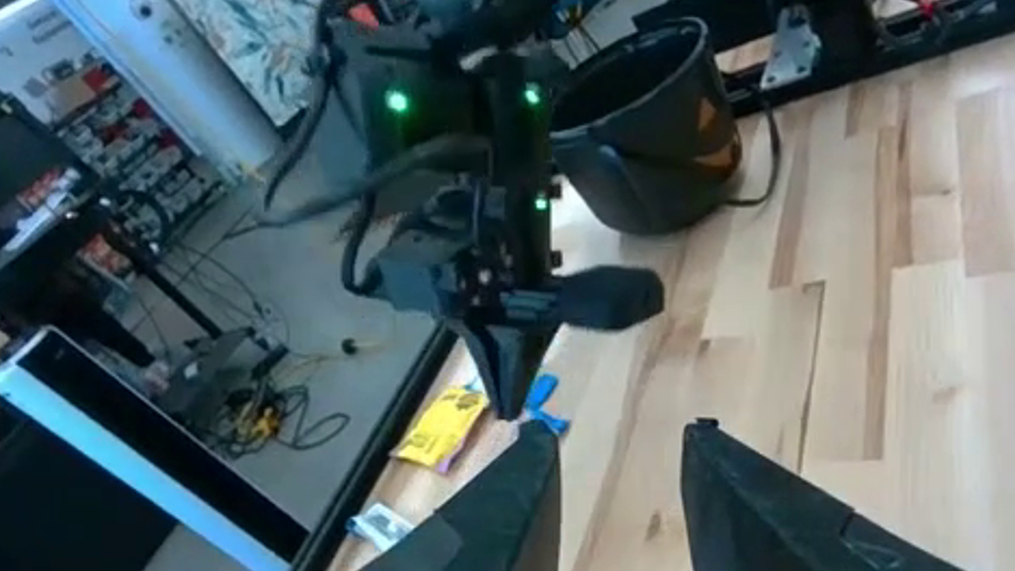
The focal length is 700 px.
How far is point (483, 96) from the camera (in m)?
0.38
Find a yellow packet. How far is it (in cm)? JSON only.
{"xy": [433, 442], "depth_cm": 58.4}
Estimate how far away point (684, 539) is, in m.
0.41
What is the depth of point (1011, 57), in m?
0.57
